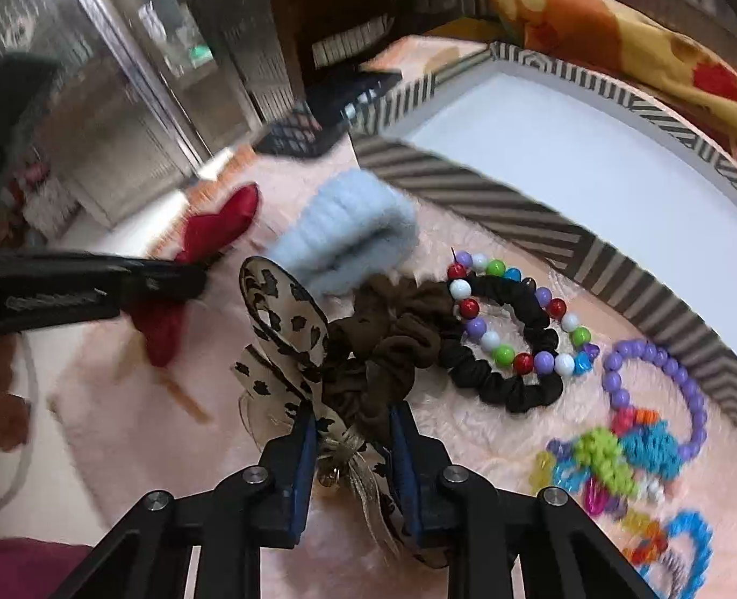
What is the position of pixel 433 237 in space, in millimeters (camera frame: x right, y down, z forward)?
(34, -33, 171)

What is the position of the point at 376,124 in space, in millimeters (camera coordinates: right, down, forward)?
(6, -115, 196)

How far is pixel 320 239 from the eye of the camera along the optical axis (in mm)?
134

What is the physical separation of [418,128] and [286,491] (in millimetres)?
239

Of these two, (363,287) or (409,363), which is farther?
(363,287)

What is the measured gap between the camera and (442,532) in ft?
0.197

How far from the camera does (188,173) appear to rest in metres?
1.728

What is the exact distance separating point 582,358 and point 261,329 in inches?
4.98

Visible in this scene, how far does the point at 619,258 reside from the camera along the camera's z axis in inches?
4.23

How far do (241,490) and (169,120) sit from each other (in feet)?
6.625

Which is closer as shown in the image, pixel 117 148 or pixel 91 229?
pixel 117 148

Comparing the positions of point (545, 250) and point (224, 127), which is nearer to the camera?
point (545, 250)

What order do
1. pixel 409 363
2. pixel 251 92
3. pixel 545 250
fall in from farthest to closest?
pixel 251 92 > pixel 545 250 > pixel 409 363

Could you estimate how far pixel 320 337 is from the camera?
11.6 centimetres

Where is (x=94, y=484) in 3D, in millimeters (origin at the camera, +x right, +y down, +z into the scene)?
(-167, 110, 126)

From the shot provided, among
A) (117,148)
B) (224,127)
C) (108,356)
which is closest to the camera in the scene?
(108,356)

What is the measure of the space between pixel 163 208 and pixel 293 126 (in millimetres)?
1850

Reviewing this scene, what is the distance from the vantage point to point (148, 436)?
0.140 meters

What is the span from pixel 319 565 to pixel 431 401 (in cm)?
8.3

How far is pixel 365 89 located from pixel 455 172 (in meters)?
0.182

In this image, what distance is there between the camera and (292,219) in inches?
7.72

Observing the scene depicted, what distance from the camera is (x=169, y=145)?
152.7cm

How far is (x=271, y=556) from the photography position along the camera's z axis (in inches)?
4.07
